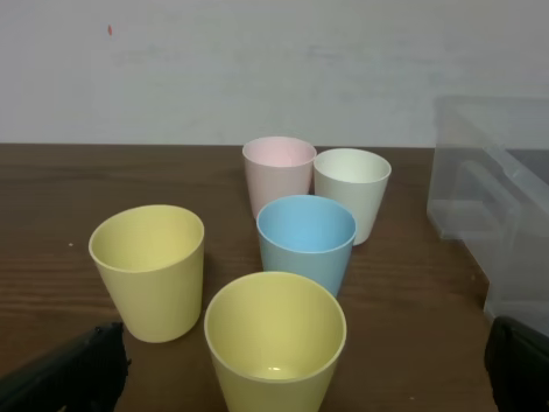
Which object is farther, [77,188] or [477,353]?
[77,188]

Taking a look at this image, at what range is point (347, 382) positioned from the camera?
0.266 m

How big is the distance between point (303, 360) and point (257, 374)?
3.6 cm

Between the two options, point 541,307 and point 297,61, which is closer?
point 541,307

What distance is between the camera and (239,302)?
0.235 meters

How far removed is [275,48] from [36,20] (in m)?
0.313

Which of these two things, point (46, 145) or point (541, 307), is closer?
point (541, 307)

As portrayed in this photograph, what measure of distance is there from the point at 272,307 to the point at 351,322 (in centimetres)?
9.8

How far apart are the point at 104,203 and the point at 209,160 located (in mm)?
160

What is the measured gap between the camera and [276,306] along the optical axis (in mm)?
245

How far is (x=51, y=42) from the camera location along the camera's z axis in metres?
0.526

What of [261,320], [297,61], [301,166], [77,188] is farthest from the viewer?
[297,61]

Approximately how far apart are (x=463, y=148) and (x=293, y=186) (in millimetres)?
166

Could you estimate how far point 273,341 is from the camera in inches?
10.17

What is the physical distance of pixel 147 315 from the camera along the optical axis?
26.7 centimetres

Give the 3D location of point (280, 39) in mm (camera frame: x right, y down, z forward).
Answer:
(9, -228, 517)

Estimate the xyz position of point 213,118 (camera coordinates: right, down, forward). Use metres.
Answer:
(-0.091, -0.132, 0.580)

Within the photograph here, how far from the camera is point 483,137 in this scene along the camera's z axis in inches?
12.18

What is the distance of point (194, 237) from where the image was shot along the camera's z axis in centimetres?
28.6

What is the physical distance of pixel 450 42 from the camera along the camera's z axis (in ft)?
1.690

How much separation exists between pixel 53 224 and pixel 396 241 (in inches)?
14.73

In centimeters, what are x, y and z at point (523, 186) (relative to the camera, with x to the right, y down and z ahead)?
(17.3, -1.4, 25.0)

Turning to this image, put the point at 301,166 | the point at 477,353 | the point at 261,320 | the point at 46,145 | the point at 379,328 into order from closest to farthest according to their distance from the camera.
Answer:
1. the point at 477,353
2. the point at 261,320
3. the point at 379,328
4. the point at 301,166
5. the point at 46,145
